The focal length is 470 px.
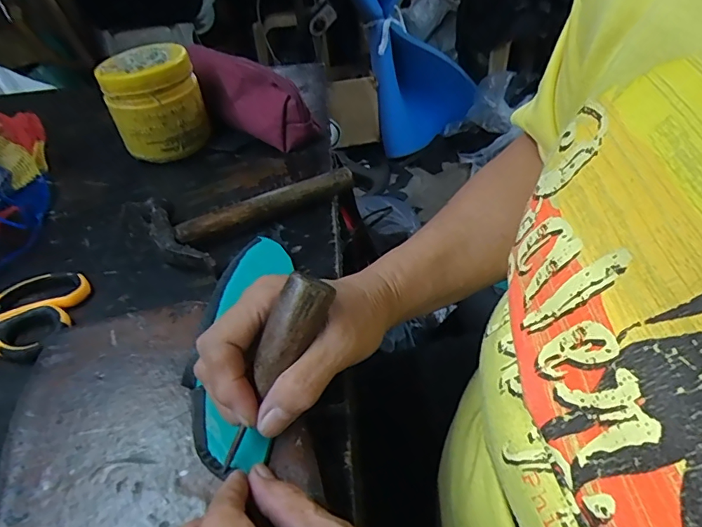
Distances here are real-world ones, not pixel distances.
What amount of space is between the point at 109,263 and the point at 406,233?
2.584 feet

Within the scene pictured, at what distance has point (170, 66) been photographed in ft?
1.536

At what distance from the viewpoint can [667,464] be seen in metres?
0.135

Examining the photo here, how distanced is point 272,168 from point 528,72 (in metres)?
1.460

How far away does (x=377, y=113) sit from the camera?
1.664 m

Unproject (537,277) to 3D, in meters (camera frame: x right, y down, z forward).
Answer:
(0.084, 0.006, 0.212)

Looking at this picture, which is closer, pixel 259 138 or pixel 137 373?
pixel 137 373

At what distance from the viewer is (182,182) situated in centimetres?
49.6

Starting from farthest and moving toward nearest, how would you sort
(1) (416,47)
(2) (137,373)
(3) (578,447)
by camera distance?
(1) (416,47) > (2) (137,373) > (3) (578,447)

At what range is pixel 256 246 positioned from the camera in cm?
39.3

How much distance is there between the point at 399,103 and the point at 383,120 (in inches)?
3.16

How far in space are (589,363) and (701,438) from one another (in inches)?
1.78

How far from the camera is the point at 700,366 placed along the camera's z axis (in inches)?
5.38

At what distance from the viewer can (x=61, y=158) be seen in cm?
57.5

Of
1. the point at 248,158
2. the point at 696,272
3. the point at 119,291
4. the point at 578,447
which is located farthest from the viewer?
the point at 248,158

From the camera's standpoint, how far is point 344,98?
1586 mm

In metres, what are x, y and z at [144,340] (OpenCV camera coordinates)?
(-0.143, 0.053, 0.327)

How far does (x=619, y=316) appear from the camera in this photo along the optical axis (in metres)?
0.162

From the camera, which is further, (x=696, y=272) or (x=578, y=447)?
(x=578, y=447)

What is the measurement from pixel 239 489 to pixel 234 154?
15.05 inches

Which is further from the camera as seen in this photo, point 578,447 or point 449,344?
point 449,344

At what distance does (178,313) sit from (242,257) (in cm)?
6.7

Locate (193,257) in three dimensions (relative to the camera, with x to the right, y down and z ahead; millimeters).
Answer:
(-130, -5, 387)
